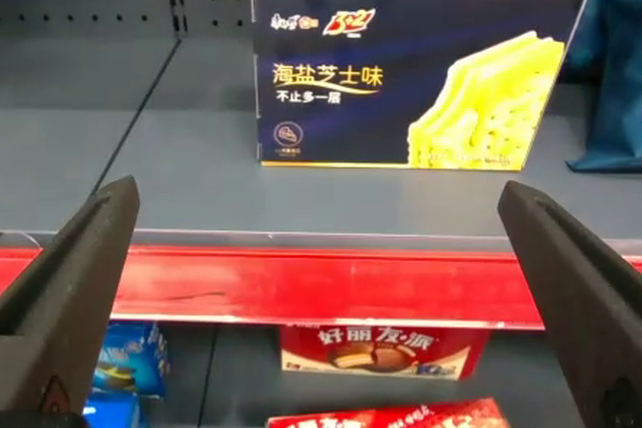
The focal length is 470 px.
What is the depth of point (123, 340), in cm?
54.0
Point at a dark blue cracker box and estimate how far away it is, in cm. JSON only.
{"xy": [418, 72], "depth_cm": 25.0}
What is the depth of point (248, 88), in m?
0.373
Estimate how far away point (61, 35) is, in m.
0.468
